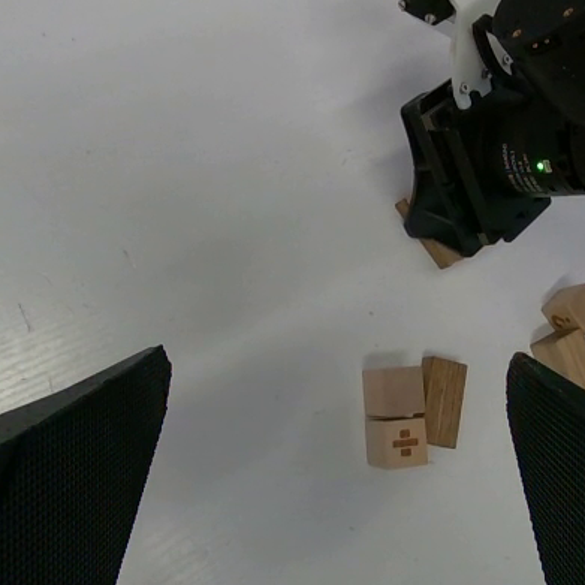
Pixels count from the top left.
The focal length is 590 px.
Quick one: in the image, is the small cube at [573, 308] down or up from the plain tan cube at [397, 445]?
up
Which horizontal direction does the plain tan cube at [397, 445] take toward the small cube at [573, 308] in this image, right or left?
right
